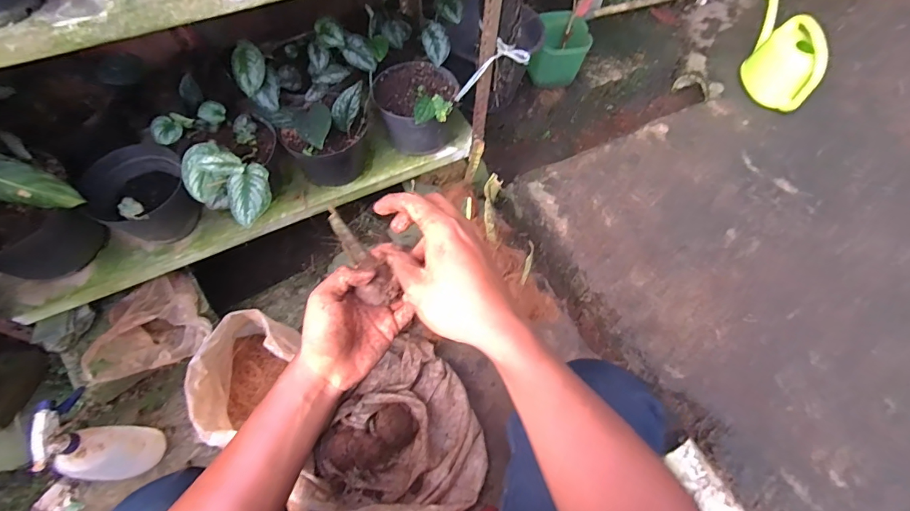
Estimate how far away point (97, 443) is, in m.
0.67
